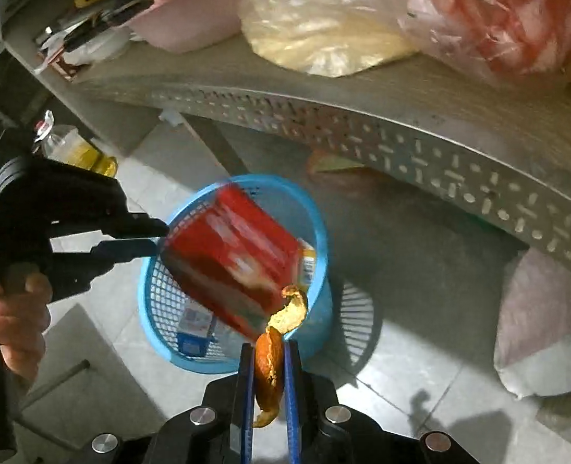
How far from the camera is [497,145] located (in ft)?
0.447

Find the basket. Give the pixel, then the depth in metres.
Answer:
[161, 293], 0.391 metres

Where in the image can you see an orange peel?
[268,366]

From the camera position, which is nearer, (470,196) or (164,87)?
(470,196)

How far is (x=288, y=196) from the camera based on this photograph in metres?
0.383

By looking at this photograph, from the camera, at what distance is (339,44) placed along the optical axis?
19.3 cm

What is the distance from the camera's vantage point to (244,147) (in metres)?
0.757

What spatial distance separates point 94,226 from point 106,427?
0.603 m

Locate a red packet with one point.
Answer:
(234, 267)

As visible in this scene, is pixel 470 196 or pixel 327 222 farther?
pixel 327 222

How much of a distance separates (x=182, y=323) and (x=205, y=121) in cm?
35.4

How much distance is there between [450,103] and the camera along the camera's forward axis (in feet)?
0.520

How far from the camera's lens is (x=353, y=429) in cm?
6.7

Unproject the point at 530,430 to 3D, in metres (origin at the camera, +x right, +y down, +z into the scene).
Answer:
(0.353, 0.260, 0.286)

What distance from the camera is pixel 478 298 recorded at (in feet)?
1.355

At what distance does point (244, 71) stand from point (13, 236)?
0.765 ft

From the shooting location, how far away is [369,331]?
0.448 meters

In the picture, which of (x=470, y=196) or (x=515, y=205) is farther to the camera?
(x=470, y=196)

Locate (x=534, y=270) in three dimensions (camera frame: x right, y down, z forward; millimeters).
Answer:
(318, 36, 317)

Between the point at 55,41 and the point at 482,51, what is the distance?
93.3cm
